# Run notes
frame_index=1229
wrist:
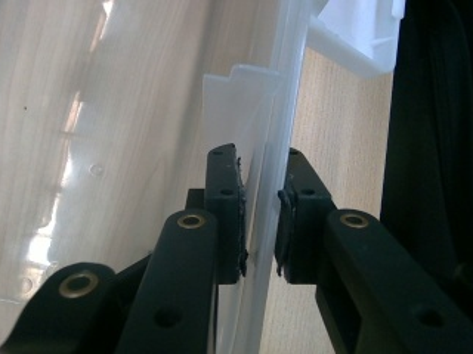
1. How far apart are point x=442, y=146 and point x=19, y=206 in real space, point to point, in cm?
24.6 cm
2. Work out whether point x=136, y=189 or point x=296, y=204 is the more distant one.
Point x=136, y=189
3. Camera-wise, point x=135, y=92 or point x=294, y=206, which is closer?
Point x=294, y=206
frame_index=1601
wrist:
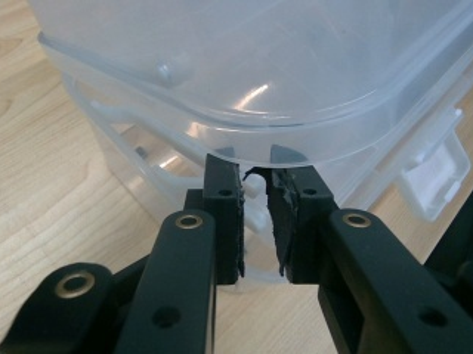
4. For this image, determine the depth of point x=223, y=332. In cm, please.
22.7 cm
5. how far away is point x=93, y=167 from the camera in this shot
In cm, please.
26.5 cm
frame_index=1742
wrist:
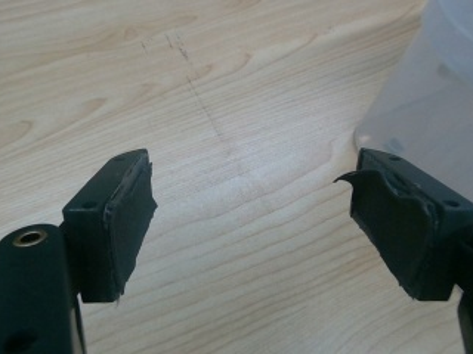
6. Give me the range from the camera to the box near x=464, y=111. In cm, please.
14.0 cm
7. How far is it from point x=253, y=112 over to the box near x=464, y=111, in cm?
12.6 cm
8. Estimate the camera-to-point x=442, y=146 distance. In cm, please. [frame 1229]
20.2 cm
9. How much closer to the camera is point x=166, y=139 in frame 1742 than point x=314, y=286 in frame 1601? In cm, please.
3.9 cm
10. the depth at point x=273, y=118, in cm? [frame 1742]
22.8 cm
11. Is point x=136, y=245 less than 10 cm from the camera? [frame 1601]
No
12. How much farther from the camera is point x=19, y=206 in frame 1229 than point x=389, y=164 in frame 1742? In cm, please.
6.9 cm
